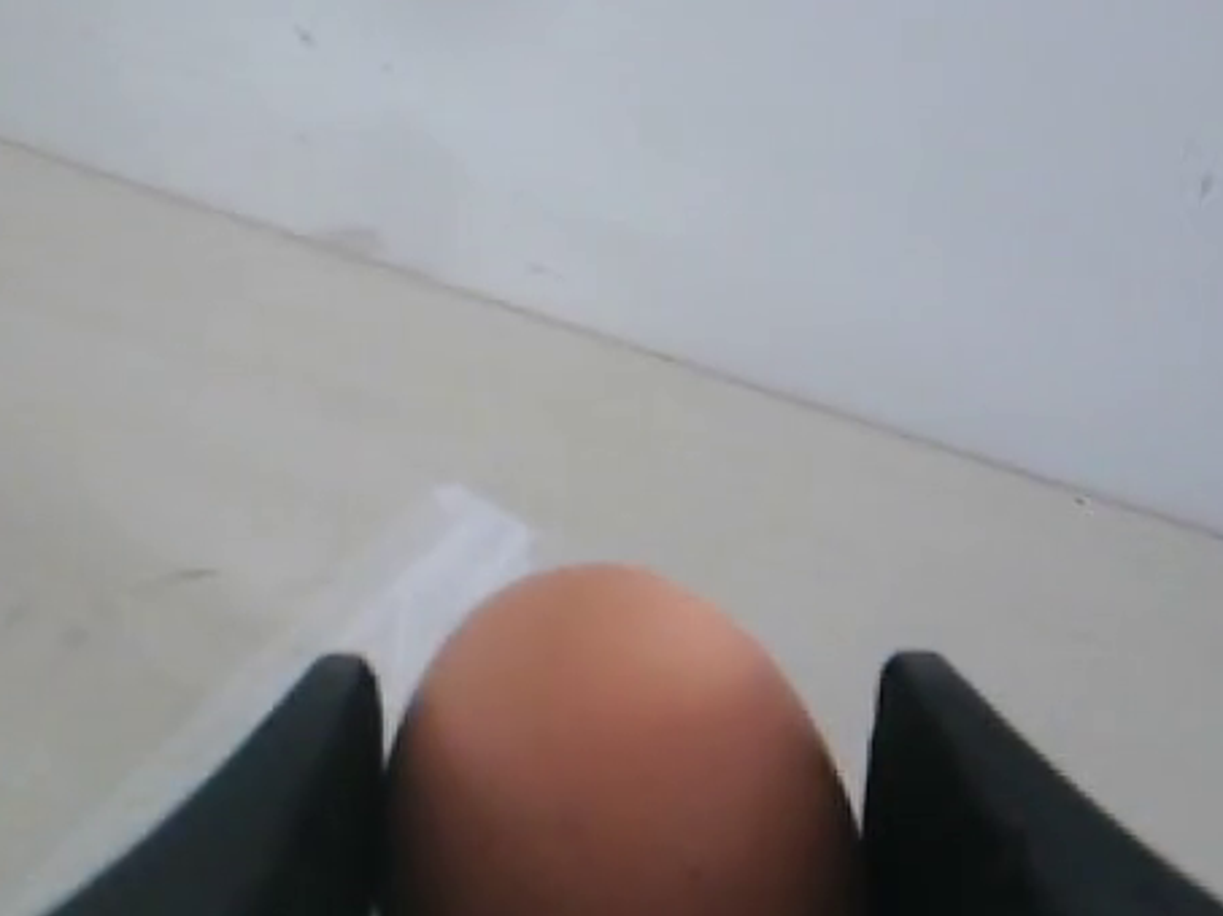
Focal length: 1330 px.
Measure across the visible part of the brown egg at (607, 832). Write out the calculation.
Actual size ≈ 3.7 cm
Opposite edges: (392, 832), (854, 832)
Size in the image = 854 - 392 = 462 px
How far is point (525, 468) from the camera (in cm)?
34.9
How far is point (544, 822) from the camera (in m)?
0.097
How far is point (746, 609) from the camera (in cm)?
32.7
